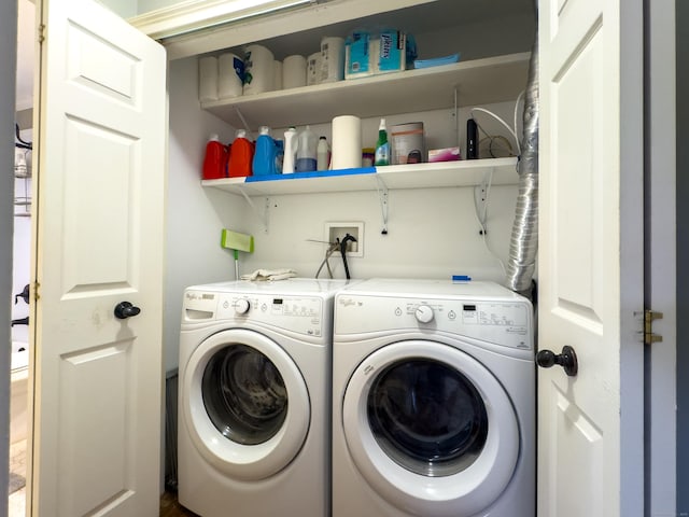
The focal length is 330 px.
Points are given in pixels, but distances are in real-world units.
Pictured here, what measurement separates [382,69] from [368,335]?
1.15m

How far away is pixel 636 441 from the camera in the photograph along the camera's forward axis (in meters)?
0.49

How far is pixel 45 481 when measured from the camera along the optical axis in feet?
3.11

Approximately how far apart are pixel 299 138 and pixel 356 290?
941 millimetres

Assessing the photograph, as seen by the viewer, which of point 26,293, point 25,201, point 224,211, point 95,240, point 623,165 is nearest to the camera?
point 623,165

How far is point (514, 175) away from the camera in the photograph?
148 cm

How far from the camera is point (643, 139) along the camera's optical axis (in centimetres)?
49

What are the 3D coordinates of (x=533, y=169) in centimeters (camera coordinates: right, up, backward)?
(66, 31, -113)

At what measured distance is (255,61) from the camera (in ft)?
5.56

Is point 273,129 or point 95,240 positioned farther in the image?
point 273,129

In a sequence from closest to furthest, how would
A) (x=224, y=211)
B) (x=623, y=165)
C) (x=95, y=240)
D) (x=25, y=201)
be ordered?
(x=623, y=165) → (x=95, y=240) → (x=224, y=211) → (x=25, y=201)

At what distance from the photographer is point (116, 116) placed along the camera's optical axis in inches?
43.6

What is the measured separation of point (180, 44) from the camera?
1337 mm

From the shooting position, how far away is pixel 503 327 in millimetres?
991

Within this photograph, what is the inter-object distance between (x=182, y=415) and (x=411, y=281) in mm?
1131

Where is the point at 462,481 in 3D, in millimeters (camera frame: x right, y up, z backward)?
(362, -686, -999)

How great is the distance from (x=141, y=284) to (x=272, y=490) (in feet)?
2.90

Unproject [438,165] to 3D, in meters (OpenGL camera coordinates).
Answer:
(0.40, 0.39, -1.37)

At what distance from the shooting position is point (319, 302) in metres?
1.16

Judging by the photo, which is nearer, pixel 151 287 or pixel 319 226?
pixel 151 287

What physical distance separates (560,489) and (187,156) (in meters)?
1.91

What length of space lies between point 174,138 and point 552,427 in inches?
72.4
